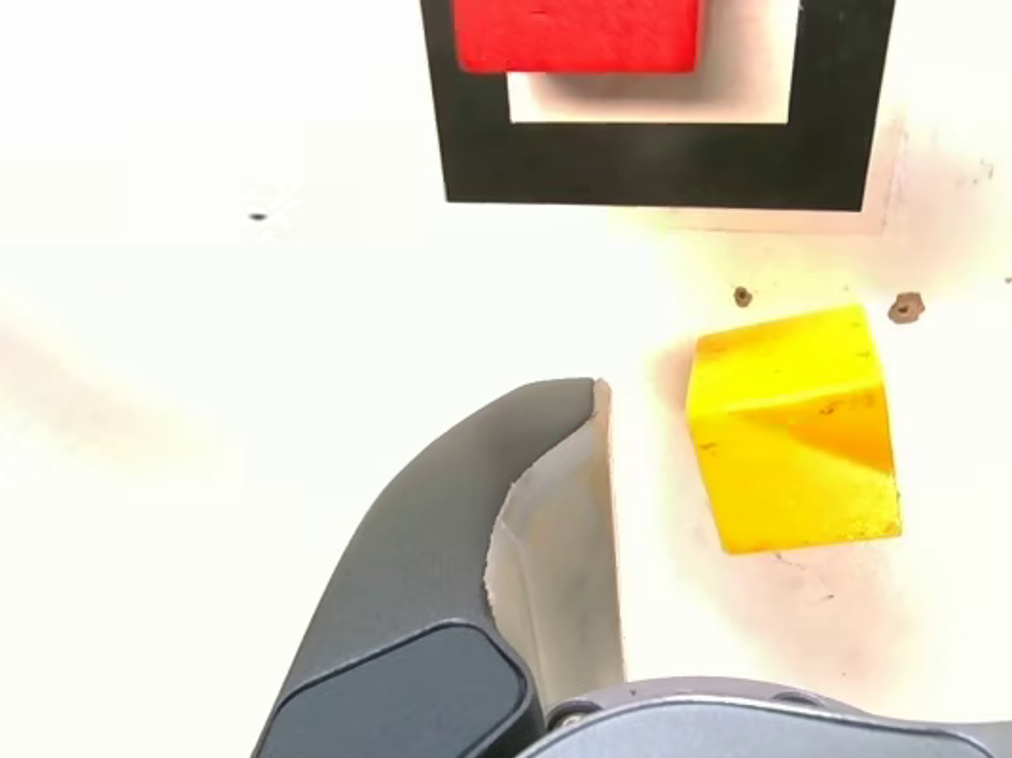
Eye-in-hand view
How wide should I open the fingers to get around the yellow cube seen at <785, 398>? I need it in m. Tell me briefly.
The breadth of the yellow cube seen at <785, 398> is about 0.039 metres.
Tell me the distance from the viewpoint to the red cube seen at <503, 36>. I need it in m. Tell me briefly.
The red cube seen at <503, 36> lies at roughly 0.122 metres from the camera.
